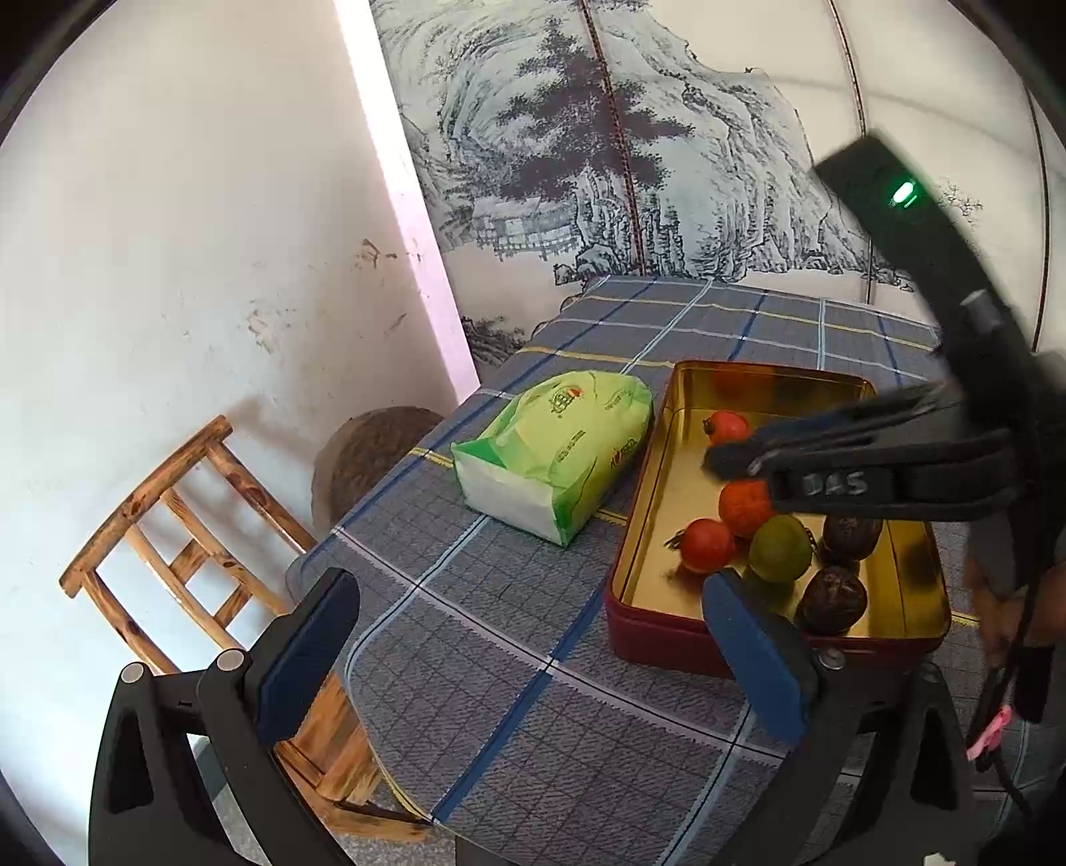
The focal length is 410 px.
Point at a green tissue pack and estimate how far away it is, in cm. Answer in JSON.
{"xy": [557, 453], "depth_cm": 24.8}
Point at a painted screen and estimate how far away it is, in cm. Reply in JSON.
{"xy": [633, 167], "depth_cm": 63.6}
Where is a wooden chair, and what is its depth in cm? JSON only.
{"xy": [200, 533], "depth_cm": 47.1}
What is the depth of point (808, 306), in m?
0.510
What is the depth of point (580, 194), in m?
0.715
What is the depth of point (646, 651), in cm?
17.2
